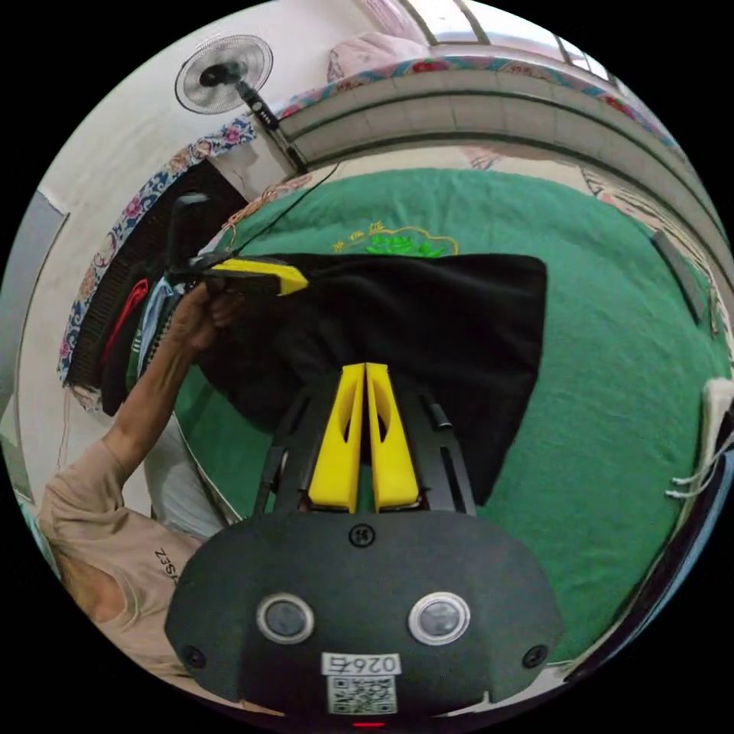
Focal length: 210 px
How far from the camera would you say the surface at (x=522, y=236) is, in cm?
26.0 cm

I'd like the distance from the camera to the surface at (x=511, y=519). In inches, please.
6.6 in

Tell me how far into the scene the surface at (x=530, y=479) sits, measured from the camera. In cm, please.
17.5 cm

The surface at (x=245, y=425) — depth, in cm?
34.8 cm

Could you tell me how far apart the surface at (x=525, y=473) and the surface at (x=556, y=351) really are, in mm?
150 mm

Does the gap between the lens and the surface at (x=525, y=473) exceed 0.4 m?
no

